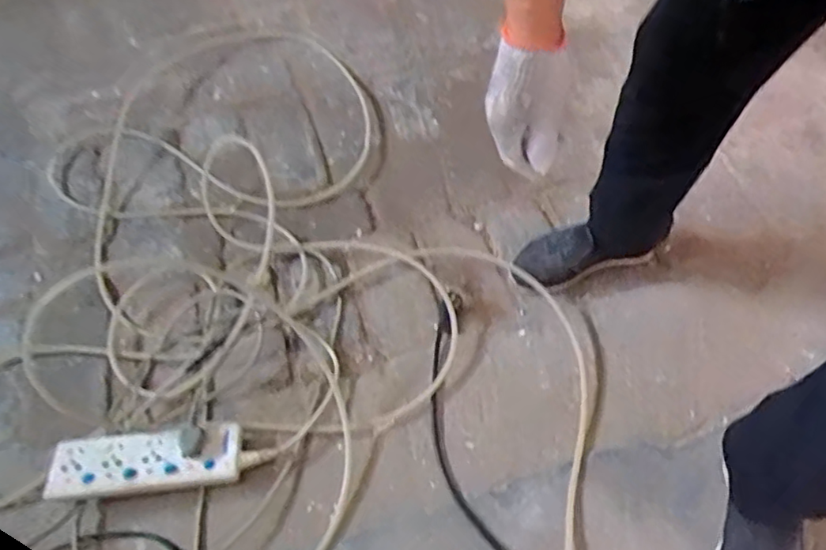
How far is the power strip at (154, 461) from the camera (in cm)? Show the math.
Edge pixels: (47, 473), (241, 451)
True span ≈ 26.3 cm
Span in pixels = sqrt((241 - 47)^2 + (473 - 451)^2) = 195 px
Focal length ≈ 590 px
Distance = focal length * true span / span in pixels = 590 * 26.3 / 195 = 79.6 cm
